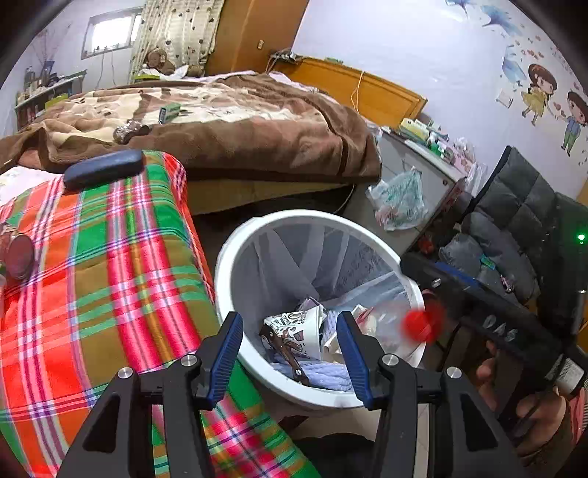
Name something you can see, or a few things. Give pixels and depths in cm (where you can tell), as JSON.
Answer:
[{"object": "torn paper cup", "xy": [297, 332], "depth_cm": 26.1}, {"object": "plaid blanket", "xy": [110, 276], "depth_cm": 16.0}, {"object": "brown blanket", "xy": [235, 124], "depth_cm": 57.2}, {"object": "dark case", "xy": [103, 169]}, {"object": "plastic bag", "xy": [398, 200], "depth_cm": 82.6}, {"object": "brown wrapper", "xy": [284, 350], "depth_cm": 26.2}]

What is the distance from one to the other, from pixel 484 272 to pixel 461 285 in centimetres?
59.4

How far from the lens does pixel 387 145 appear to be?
32.00 inches

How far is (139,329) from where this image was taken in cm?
14.3

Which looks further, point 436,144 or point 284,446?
point 436,144

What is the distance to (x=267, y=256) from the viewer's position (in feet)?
0.952

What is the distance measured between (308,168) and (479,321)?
0.747 meters

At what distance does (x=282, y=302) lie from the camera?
1.152 ft

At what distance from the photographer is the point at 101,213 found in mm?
200

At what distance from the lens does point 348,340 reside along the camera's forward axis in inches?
3.68

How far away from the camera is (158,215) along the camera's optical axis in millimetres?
224

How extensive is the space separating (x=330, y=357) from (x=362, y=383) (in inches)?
9.02

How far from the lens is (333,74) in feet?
3.901

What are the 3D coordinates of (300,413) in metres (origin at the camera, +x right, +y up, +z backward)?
(0.009, -0.163, -0.197)

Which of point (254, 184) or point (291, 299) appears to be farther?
point (254, 184)

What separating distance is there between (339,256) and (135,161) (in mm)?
343

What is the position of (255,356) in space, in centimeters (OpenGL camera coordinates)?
(-2.7, -7.4, -15.9)

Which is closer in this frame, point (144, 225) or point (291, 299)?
point (144, 225)
